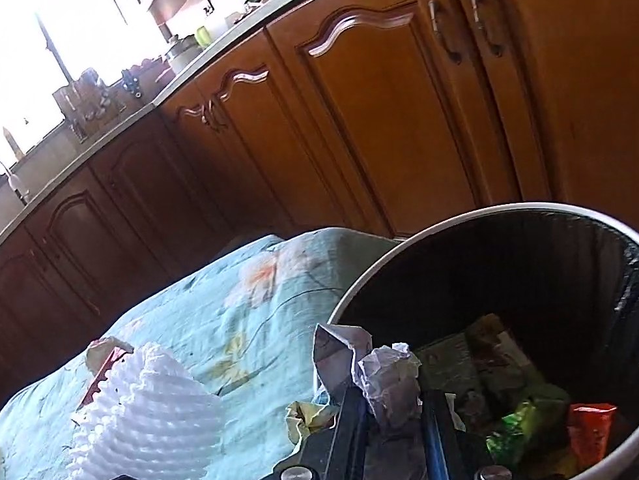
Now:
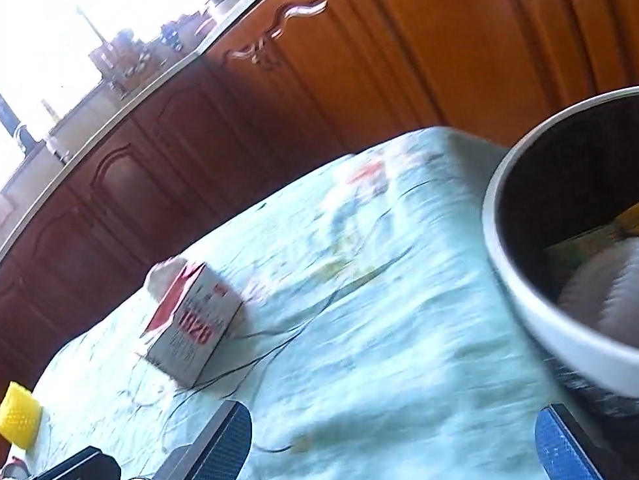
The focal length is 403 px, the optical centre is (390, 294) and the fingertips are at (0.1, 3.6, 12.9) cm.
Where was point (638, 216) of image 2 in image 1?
[485, 327]
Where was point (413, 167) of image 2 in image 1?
[297, 275]
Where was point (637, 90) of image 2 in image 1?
[496, 209]
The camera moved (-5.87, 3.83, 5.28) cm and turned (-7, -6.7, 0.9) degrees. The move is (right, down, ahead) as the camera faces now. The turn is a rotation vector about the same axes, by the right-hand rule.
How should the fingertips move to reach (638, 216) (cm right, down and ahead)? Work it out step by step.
Same point in image 1: (485, 327)
Lens distortion: too large to triangulate
Estimated depth ≈ 22.5 cm
Right of the camera ≈ 16.3 cm
Down from the camera ≈ -5.1 cm
From the fingertips = (right, down, depth) − fingertips = (16.3, -5.1, 22.5) − (0.1, 3.6, 12.9) = (16.2, -8.7, 9.6) cm
Is that point where the fingertips would close? no
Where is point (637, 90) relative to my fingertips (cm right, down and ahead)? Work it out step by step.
Same point in image 1: (496, 209)
Lens distortion: too large to triangulate
Estimated depth ≈ 19.1 cm
Right of the camera ≈ 15.4 cm
Down from the camera ≈ -12.7 cm
From the fingertips = (right, down, depth) − fingertips = (15.4, -12.7, 19.1) − (0.1, 3.6, 12.9) = (15.3, -16.3, 6.2) cm
Is that point where the fingertips would close? no
